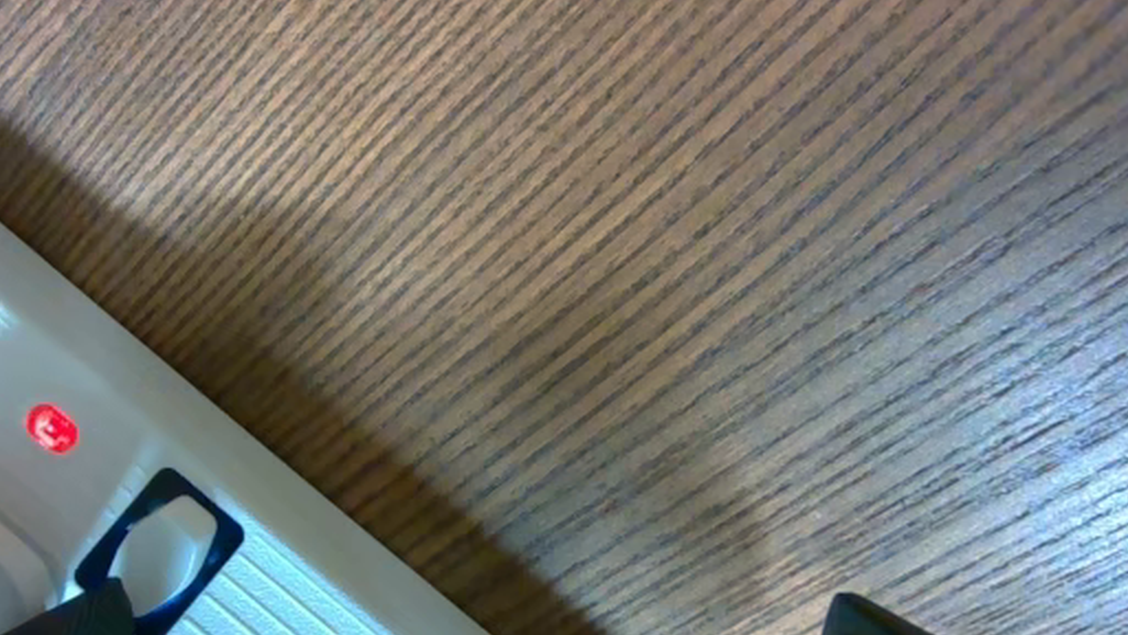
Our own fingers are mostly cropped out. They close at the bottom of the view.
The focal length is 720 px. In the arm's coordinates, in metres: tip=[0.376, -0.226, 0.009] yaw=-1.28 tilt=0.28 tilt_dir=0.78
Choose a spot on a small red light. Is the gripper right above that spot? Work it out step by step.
Small red light: at (51, 429)
Where the gripper would land: (493, 557)
Offset right in the image ≈ -0.061 m
Offset up in the image ≈ 0.024 m
Image right, in the arm's axes = (cos(yaw), sin(yaw)) = (cos(-1.28), sin(-1.28)) = (0.287, -0.958)
Image up, in the arm's axes = (-sin(yaw), cos(yaw)) = (0.958, 0.287)
Move = offset right * image right + offset up * image up = -0.061 * (0.287, -0.958) + 0.024 * (0.958, 0.287) = (0.005, 0.065) m
Goal = tip + move = (0.376, -0.226) + (0.005, 0.065) = (0.381, -0.161) m
Distance to move = sqrt(0.005^2 + 0.065^2) = 0.065 m
Lined up (within 0.02 m)? 0.065 >= 0.02, so no
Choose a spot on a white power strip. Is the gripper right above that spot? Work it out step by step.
White power strip: at (16, 348)
Where the gripper would land: (493, 557)
Offset right in the image ≈ -0.066 m
Offset up in the image ≈ 0.037 m
Image right, in the arm's axes = (cos(yaw), sin(yaw)) = (cos(-1.28), sin(-1.28)) = (0.287, -0.958)
Image up, in the arm's axes = (-sin(yaw), cos(yaw)) = (0.958, 0.287)
Move = offset right * image right + offset up * image up = -0.066 * (0.287, -0.958) + 0.037 * (0.958, 0.287) = (0.017, 0.074) m
Goal = tip + move = (0.376, -0.226) + (0.017, 0.074) = (0.393, -0.152) m
Distance to move = sqrt(0.017^2 + 0.074^2) = 0.076 m
Lined up (within 0.02 m)? 0.076 >= 0.02, so no
